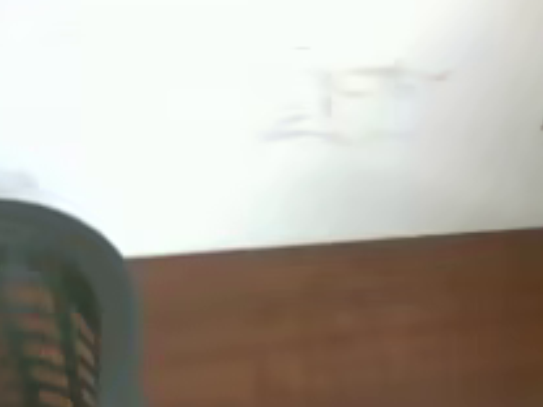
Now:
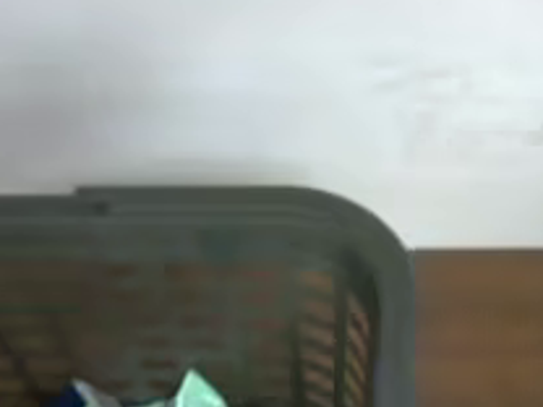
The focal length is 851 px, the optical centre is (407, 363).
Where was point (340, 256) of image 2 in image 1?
[54, 269]
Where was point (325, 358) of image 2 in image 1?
[58, 377]
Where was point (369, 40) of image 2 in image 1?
[78, 40]
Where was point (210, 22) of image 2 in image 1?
out of view
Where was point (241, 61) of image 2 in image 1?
out of view
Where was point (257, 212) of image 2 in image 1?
out of view
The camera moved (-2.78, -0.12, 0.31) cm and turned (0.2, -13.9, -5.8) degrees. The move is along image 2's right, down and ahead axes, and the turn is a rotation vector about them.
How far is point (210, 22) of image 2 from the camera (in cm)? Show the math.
In image 1: out of view, so can't triangulate
Depth ≈ 57.1 cm
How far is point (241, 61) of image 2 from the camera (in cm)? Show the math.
In image 1: out of view, so can't triangulate
Depth ≈ 59.8 cm
